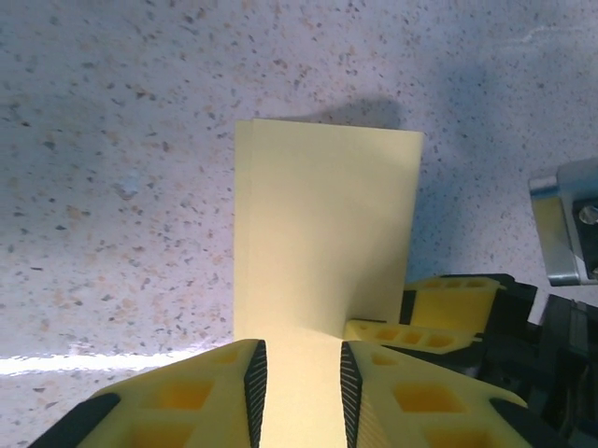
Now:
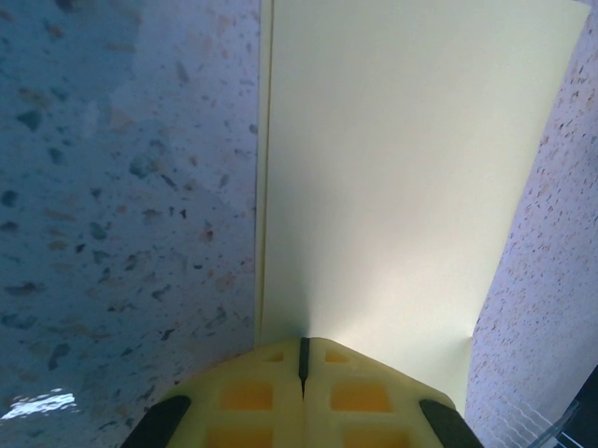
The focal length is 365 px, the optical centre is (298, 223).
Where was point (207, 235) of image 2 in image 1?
[209, 235]
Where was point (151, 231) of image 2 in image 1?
[186, 230]
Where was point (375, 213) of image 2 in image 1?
[296, 233]
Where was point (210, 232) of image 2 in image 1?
[211, 234]
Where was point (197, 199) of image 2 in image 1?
[205, 218]
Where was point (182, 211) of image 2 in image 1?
[199, 222]
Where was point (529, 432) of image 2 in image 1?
out of view
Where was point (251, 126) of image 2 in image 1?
[228, 188]
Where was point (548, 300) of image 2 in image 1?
hidden
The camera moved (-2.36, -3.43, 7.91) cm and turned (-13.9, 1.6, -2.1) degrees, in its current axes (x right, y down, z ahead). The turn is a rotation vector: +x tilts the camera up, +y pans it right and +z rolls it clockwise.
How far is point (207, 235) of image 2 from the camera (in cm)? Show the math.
In image 1: (209, 235)
Lens distortion: small
Corrected for the turn = (209, 235) rotated by (13.9, -1.6, 2.1) degrees = (197, 141)
Shift in y = 141 - 235 = -94 px
Pixels from centre = 141 - 223 = -82 px
Depth = (focal length * move down - pixels from centre * move ahead) / shift = (365 * (-3.43) - (-82) * 7.91) / (-94) = (-1251.95 - (-648.62)) / (-94) = -603.33 / (-94) = 6.4 cm
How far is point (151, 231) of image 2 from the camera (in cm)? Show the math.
In image 1: (186, 230)
Lens distortion: small
Corrected for the turn = (186, 230) rotated by (13.9, -1.6, 2.1) degrees = (173, 135)
Shift in y = 135 - 231 = -96 px
Pixels from centre = 135 - 223 = -88 px
Depth = (focal length * move down - pixels from centre * move ahead) / shift = (365 * (-3.43) - (-88) * 7.91) / (-96) = (-1251.95 - (-696.08)) / (-96) = -555.87 / (-96) = 5.8 cm
